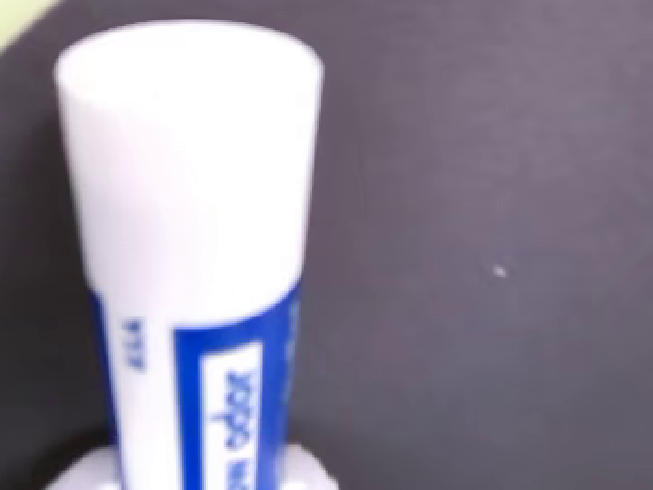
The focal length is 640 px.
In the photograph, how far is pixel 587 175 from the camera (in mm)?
77

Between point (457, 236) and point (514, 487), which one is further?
point (514, 487)

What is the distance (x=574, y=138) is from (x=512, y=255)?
0.015 m

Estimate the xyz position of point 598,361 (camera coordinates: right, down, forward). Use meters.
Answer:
(0.035, 0.015, 0.093)

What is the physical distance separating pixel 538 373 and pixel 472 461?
0.017 m

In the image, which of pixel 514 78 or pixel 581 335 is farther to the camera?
pixel 581 335

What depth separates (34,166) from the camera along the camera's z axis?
2.47 inches

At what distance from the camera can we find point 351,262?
0.077 metres

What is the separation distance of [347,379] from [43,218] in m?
0.044

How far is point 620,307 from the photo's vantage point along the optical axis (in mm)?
89

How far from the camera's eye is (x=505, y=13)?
0.064 metres

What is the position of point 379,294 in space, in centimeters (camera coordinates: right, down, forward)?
(0.6, 0.6, 8.1)

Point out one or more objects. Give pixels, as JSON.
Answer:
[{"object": "marker", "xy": [190, 262]}]

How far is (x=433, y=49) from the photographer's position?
6.5cm

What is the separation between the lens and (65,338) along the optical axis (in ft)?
0.247

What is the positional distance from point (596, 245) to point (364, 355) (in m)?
0.031

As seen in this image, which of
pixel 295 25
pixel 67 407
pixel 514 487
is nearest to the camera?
pixel 295 25

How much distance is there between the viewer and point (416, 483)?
0.101m
